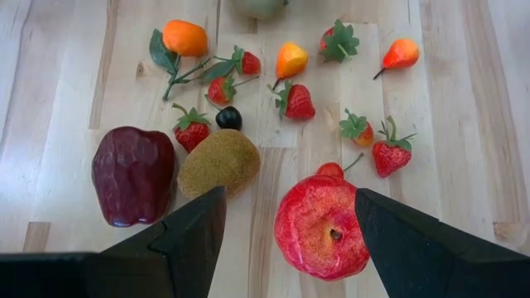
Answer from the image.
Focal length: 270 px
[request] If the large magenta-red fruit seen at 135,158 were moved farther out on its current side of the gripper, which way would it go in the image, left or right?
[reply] left
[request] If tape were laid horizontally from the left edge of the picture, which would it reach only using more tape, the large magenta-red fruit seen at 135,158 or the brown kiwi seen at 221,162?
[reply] the brown kiwi
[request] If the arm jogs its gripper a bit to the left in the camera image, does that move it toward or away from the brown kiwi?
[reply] toward
